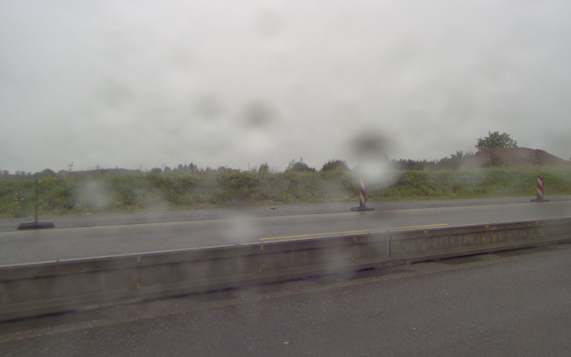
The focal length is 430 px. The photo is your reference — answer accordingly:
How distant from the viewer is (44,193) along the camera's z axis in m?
17.7

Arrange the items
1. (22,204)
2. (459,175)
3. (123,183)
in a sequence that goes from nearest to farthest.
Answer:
(22,204), (123,183), (459,175)

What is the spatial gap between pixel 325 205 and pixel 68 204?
10604 millimetres

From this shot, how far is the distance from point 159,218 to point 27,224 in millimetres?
3225

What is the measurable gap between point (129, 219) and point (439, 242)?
8.05 metres

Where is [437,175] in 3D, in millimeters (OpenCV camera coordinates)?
(10579, -193, 30588)

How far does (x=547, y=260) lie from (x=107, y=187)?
17.2 metres

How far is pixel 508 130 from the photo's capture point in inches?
856

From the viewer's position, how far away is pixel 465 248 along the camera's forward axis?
748cm

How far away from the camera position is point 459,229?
756cm

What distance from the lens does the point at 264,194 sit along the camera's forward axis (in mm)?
22503

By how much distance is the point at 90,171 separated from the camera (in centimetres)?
2172

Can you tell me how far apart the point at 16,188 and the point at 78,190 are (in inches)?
89.5

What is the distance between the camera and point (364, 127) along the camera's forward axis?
15.7 meters

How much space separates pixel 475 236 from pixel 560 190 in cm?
150

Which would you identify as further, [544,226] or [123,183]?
[123,183]

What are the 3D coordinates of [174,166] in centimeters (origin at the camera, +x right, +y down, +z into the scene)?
(-643, -66, 2496)

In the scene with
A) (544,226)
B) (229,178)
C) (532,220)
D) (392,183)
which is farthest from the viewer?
(392,183)

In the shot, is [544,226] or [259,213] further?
[259,213]

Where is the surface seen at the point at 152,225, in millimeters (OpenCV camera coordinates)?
(-3192, 1088, 10402)

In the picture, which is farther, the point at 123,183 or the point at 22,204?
the point at 123,183

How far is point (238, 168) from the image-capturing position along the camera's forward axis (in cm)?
2447

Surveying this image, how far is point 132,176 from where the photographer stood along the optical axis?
811 inches
